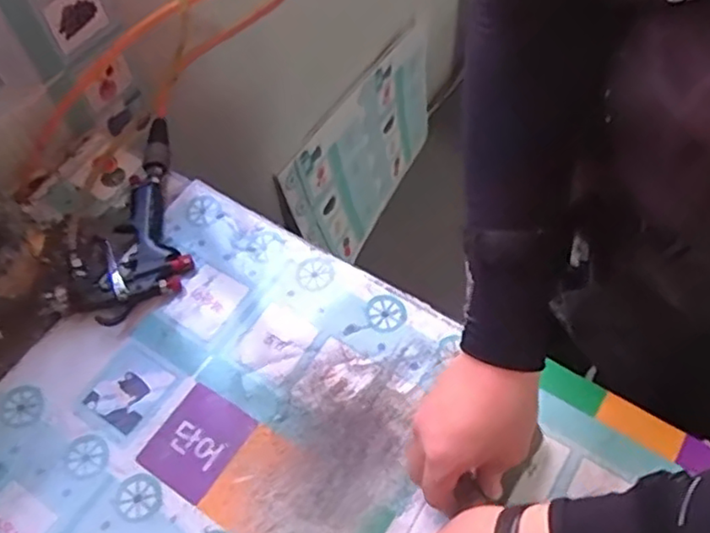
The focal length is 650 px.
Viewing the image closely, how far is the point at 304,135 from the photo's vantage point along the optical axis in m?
1.145

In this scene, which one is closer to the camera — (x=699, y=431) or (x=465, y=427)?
(x=465, y=427)

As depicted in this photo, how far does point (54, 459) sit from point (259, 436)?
0.176 metres

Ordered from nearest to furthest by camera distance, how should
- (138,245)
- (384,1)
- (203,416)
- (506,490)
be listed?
(506,490), (203,416), (138,245), (384,1)

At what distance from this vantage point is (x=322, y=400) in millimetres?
573

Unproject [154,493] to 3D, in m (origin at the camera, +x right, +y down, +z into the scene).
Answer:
(-0.165, 0.187, 0.536)

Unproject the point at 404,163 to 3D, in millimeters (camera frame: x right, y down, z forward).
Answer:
(116, -240, 1518)

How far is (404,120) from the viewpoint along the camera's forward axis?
1.445 m

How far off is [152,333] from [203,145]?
1.473 ft

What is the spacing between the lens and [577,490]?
1.746 ft

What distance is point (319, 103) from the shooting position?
1.155 metres

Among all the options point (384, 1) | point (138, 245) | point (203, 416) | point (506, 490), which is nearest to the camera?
point (506, 490)

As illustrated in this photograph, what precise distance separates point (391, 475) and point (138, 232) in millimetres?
335

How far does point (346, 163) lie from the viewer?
4.245 ft

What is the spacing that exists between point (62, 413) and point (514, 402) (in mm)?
393

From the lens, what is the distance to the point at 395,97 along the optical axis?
1.353 metres

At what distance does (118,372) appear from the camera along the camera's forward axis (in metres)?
0.596

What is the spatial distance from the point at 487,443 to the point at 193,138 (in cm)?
69.2

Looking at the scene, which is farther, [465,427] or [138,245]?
[138,245]

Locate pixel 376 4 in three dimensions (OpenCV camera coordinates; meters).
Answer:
(0.038, -0.474, 1.179)

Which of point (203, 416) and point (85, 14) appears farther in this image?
point (85, 14)

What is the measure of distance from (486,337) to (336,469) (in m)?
0.175

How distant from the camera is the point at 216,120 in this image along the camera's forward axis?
3.223 ft
